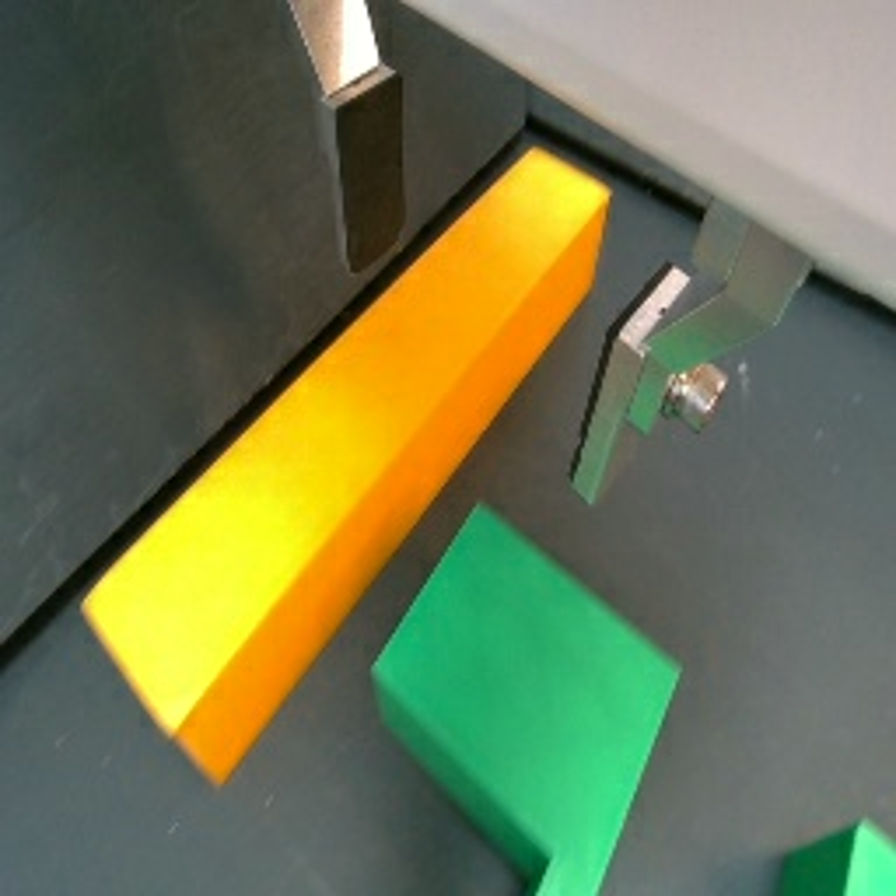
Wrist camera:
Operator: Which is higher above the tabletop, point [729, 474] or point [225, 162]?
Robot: Point [225, 162] is higher.
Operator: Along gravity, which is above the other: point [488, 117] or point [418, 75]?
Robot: It's point [418, 75].
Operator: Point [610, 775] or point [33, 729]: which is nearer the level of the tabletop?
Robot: Point [33, 729] is lower.
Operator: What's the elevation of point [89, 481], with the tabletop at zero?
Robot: Its height is 19 mm.
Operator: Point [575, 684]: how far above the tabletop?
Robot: Its height is 31 mm.
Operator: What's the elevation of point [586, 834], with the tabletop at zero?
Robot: It's 31 mm up.
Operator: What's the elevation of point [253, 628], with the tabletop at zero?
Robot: It's 36 mm up.
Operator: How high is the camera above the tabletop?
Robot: It's 158 mm up.
